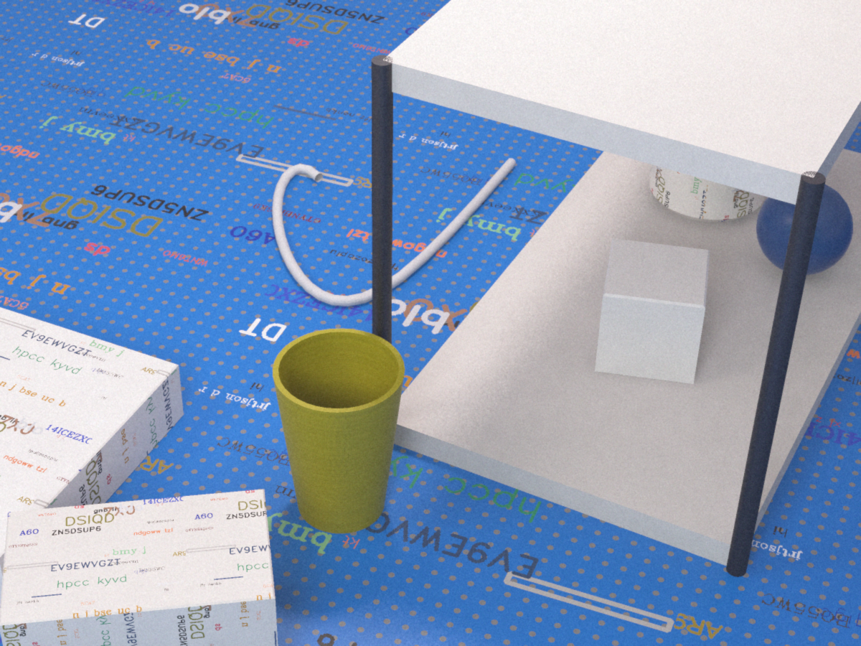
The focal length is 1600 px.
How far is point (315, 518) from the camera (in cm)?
84.5
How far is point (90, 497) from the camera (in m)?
0.845
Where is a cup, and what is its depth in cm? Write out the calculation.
Location: (339, 439)
Edge pixels: (314, 527), (345, 328)
Span in the image = sqrt((345 - 314)^2 + (527 - 328)^2) = 201 px
Physical span: about 10.7 cm
Depth = focal length * physical span / span in the image = 1600 * 10.7 / 201 = 85.2 cm
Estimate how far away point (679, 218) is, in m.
1.062
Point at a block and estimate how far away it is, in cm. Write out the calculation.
Location: (652, 311)
Edge pixels: (644, 378), (661, 244)
Span in the image = sqrt((661 - 644)^2 + (378 - 244)^2) = 135 px
Physical span: about 7.9 cm
Depth = focal length * physical span / span in the image = 1600 * 7.9 / 135 = 93.6 cm
